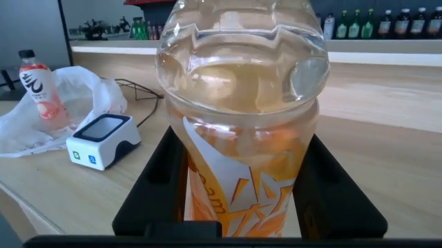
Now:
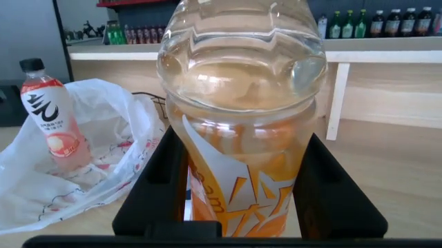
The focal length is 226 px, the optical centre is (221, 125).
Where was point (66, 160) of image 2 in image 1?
[49, 121]
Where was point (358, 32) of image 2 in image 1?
[364, 32]
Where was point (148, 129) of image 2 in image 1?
[106, 103]
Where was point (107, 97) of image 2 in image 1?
[84, 79]
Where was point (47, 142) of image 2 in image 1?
[38, 108]
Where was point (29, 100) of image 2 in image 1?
[23, 77]
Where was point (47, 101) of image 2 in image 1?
[35, 78]
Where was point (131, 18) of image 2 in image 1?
[154, 15]
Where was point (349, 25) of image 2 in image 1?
[355, 24]
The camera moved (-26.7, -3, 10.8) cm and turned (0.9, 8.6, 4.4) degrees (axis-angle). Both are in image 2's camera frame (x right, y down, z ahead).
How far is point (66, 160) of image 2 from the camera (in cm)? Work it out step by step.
In image 1: (49, 121)
Lens distortion: small
Without the rotation = (49, 121) rotated by (-0.9, -8.6, -4.4) degrees = (-12, 141)
Parallax in x = -12 − 66 = -78 px
Pixels from centre = -12 − 221 = -233 px
Depth = (focal length × move right − pixels from centre × move ahead) / parallax = (226 × (-26.7) − (-233) × 10.8) / (-78) = (-6034.2 − (-2516.4)) / (-78) = -3517.8 / (-78) = 45.1 cm
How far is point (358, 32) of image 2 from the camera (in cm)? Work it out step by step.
In image 1: (364, 32)
Lens distortion: small
Without the rotation = (364, 32) rotated by (-0.9, -8.6, -4.4) degrees = (313, 34)
Parallax in x = 313 − 358 = -45 px
Pixels from centre = 313 − 221 = 92 px
Depth = (focal length × move right − pixels from centre × move ahead) / parallax = (226 × (-26.7) − 92 × 10.8) / (-45) = (-6034.2 − 993.6) / (-45) = -7027.8 / (-45) = 156.2 cm
